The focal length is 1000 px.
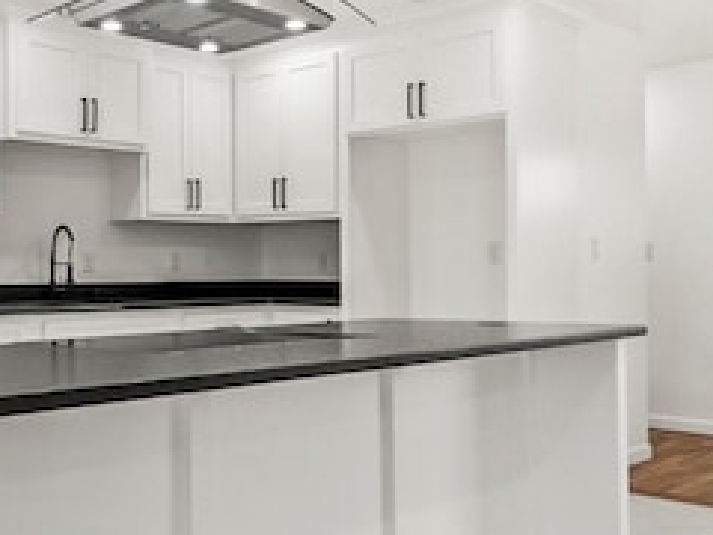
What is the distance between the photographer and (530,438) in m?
3.35

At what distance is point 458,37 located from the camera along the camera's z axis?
16.5 ft

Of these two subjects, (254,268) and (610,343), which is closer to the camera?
(610,343)

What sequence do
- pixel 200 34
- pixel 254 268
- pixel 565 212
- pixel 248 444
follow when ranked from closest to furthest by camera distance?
pixel 248 444 → pixel 200 34 → pixel 565 212 → pixel 254 268

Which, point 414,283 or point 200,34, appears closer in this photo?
point 200,34

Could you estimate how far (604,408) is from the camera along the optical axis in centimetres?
327

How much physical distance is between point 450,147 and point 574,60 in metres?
0.75

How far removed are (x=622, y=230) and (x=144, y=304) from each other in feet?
8.72

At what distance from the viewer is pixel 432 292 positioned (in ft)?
18.5

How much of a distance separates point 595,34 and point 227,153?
2.08 m

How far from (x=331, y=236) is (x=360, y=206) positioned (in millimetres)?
683

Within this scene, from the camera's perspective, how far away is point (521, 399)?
329cm

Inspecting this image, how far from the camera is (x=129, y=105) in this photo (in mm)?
5293

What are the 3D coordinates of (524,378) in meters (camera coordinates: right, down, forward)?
(0.51, 0.35, 3.30)

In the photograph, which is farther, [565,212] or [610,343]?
[565,212]

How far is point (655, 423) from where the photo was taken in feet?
23.6

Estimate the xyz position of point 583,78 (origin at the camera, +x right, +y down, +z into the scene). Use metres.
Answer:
(1.13, -0.97, 5.48)

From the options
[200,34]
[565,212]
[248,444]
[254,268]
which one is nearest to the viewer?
[248,444]

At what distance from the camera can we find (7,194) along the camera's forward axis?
5.12 meters

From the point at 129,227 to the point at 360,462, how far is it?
11.4 ft

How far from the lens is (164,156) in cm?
551

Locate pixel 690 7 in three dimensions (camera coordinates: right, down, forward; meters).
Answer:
(1.67, -1.34, 5.57)

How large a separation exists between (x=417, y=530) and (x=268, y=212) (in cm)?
316
